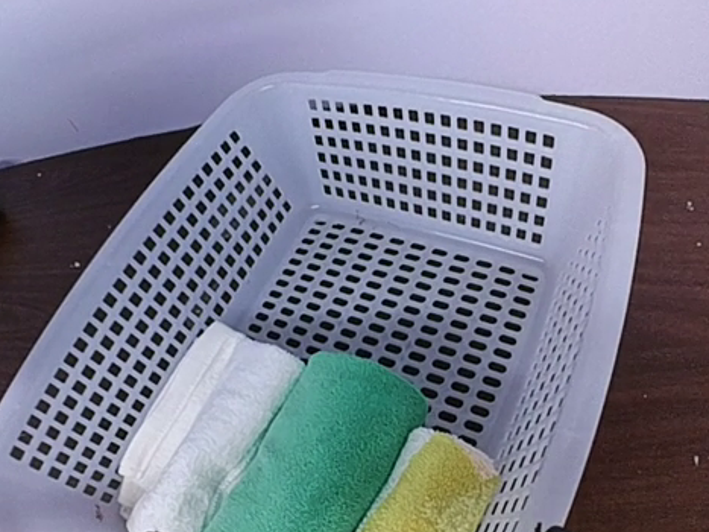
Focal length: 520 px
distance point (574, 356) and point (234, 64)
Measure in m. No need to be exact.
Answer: 0.40 meters
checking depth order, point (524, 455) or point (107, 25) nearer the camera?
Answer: Point (524, 455)
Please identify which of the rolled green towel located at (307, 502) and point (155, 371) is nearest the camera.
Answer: The rolled green towel located at (307, 502)
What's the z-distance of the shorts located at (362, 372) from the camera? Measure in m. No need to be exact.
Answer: I can't spot any shorts.
